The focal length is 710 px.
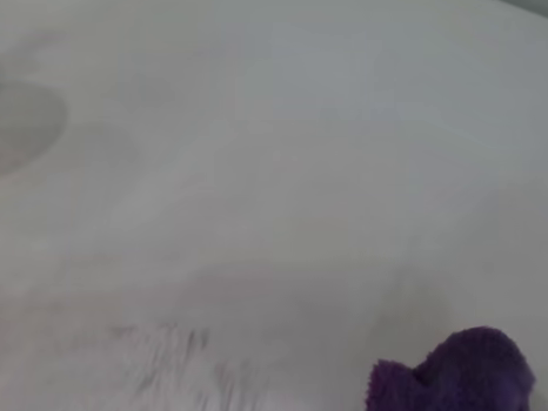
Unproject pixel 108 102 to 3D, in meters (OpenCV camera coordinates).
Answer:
(-0.086, -0.054, 0.377)

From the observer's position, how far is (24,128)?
0.372 m

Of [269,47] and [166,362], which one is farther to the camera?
[269,47]

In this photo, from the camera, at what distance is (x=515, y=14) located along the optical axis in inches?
15.15

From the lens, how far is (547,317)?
265 millimetres

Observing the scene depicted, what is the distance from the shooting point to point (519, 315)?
0.878 feet

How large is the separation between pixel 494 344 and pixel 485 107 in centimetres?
15.5

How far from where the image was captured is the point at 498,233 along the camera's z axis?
293mm

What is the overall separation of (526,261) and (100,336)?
172mm

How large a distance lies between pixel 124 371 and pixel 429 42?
0.754ft

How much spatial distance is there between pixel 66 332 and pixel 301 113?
153mm

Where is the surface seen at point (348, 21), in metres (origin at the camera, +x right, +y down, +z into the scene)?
(0.041, -0.101, 0.398)

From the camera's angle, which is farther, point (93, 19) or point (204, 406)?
point (93, 19)

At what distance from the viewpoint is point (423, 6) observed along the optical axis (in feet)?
1.310

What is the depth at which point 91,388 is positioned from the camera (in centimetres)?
26.9

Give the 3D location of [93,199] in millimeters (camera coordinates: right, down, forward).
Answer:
(-84, -3, 333)

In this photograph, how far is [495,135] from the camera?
329mm

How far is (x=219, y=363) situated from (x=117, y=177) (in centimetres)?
11.6

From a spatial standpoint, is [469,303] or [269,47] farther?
[269,47]

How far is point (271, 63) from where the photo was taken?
1.253ft

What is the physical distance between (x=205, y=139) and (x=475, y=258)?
142mm
